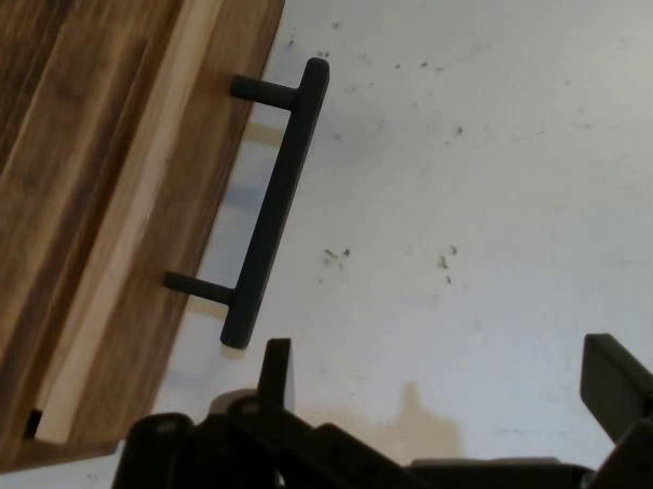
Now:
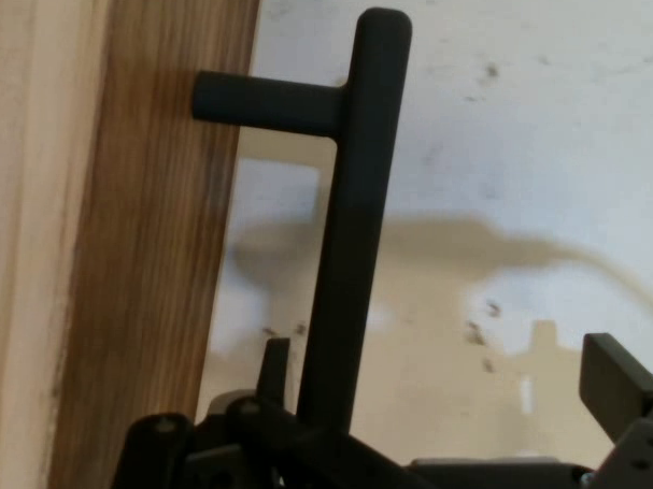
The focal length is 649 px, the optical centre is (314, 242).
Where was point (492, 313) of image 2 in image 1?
[452, 252]
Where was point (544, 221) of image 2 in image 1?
[483, 207]
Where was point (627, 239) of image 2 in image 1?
[525, 219]
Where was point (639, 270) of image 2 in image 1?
[530, 236]
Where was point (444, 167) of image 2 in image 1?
[433, 174]
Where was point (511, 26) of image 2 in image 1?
[473, 110]
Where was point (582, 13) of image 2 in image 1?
[510, 108]
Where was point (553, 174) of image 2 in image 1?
[489, 184]
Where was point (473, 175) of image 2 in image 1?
[448, 180]
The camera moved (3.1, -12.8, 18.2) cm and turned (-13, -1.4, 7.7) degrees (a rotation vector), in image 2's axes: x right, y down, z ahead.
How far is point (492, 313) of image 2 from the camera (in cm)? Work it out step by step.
Same point in image 1: (452, 252)
Lens distortion: small
With the camera's turn undone = (452, 252) rotated by (13, 1.4, -7.7) degrees = (462, 82)
Parallax in y = 82 - 313 = -231 px
Pixels from centre = 82 - 242 = -160 px
Depth = (focal length * move down - pixels from centre * move ahead) / parallax = (649 * (-12.8) - (-160) * 18.2) / (-231) = (-8307.2 - (-2912)) / (-231) = -5395.2 / (-231) = 23.4 cm
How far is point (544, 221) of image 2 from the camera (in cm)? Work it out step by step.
Same point in image 1: (483, 207)
Lens distortion: small
With the camera's turn undone = (483, 207) rotated by (13, 1.4, -7.7) degrees = (491, 29)
Parallax in y = 29 - 221 = -192 px
Pixels from centre = 29 - 242 = -213 px
Depth = (focal length * move down - pixels from centre * move ahead) / parallax = (649 * (-12.8) - (-213) * 18.2) / (-192) = (-8307.2 - (-3876.6)) / (-192) = -4430.6 / (-192) = 23.1 cm
